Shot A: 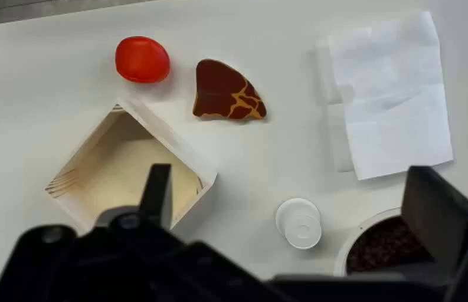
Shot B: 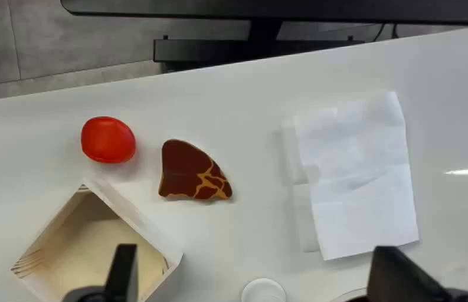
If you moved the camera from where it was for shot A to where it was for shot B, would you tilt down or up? up
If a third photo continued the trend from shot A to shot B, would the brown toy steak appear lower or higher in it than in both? lower
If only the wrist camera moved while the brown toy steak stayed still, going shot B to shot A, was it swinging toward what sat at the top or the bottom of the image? the bottom
